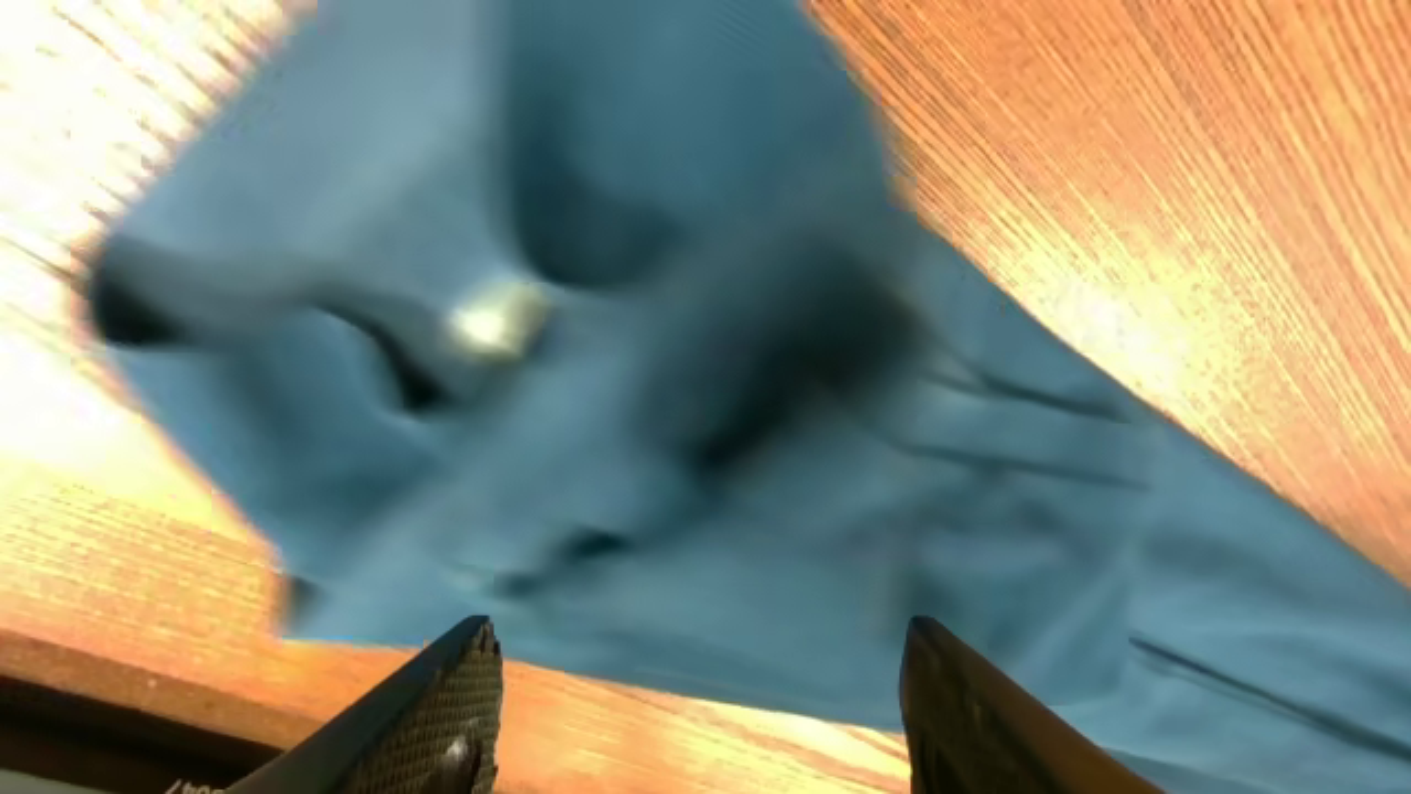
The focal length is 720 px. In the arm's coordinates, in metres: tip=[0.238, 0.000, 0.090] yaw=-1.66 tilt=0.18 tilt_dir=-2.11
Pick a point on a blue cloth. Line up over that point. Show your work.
Blue cloth: pixel (662, 331)
Going straight down, the gripper lands at: (637, 323)
Offset right in the image ≈ 0.006 m
Offset up in the image ≈ -0.002 m
Image right, in the arm's axes = (cos(yaw), sin(yaw)) = (cos(-1.66), sin(-1.66)) = (-0.089, -0.996)
Image up, in the arm's axes = (-sin(yaw), cos(yaw)) = (0.996, -0.089)
Move = offset right × image right + offset up × image up = 0.006 × (-0.089, -0.996) + (-0.002) × (0.996, -0.089) = (-0.003, -0.006) m
New position = tip + move = (0.238, 0.000) + (-0.003, -0.006) = (0.235, -0.006) m
Length of the move = √((-0.003)² + (-0.006)²) = 0.007 m
Lined up before the move (within 0.02 m)? 0.007 < 0.02, so yes
